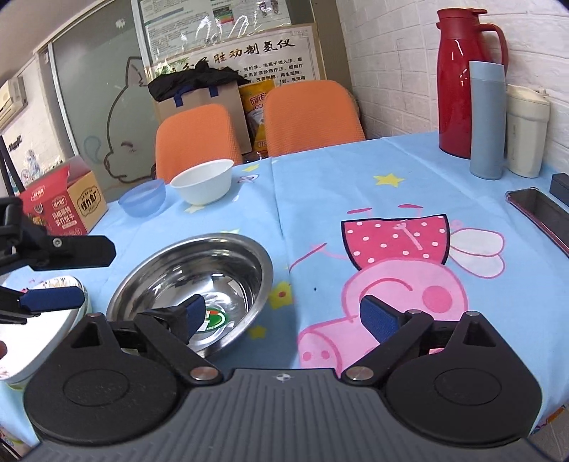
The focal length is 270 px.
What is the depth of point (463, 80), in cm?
33.6
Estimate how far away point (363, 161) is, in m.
0.451
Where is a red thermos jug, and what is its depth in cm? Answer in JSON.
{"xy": [459, 82], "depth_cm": 34.3}
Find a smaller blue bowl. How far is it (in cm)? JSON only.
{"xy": [142, 199], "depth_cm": 41.0}
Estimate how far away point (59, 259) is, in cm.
9.7
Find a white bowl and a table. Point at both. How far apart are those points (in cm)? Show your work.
White bowl: pixel (203, 181), depth ≈ 38.2 cm
Table: pixel (356, 171), depth ≈ 41.8 cm
Difference across the image ≈ 24.1 cm
Depth difference = 41.8 - 38.2 = 3.6 cm
Total distance = √(difference across the image² + depth difference²) = √(24.1² + 3.6²) = 24.4 cm
